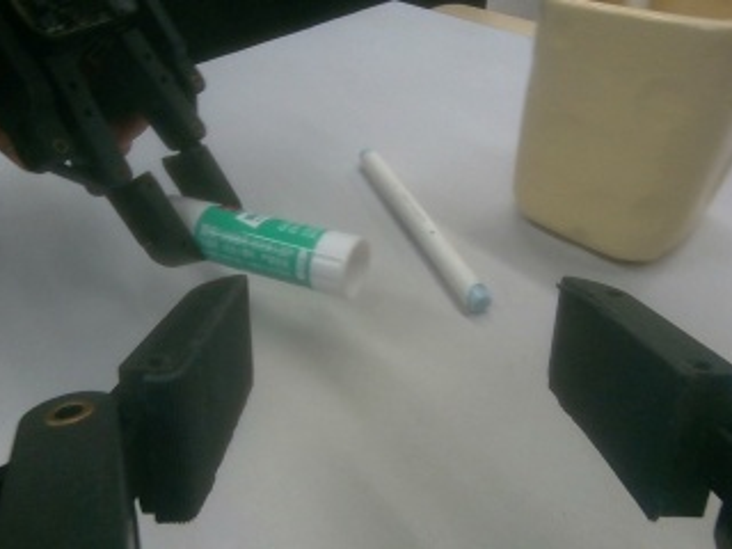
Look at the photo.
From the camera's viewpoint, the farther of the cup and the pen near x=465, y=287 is the pen.
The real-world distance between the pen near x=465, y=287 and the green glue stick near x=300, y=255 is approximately 3in.
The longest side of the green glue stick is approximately 3in.
